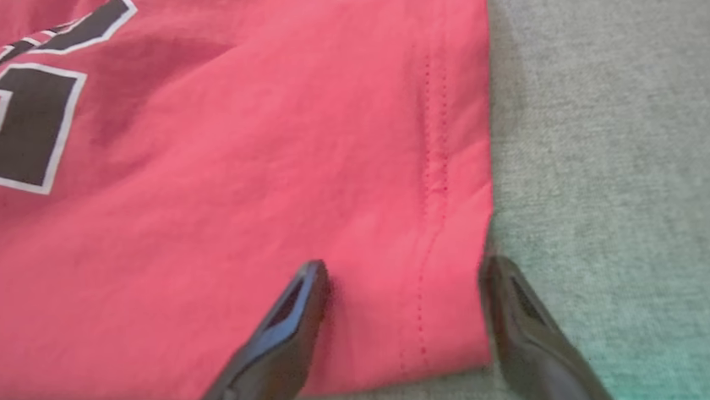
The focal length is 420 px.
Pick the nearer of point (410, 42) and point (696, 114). point (696, 114)
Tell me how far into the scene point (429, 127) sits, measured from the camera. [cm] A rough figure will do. 12 cm
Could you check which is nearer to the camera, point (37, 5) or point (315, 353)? point (315, 353)
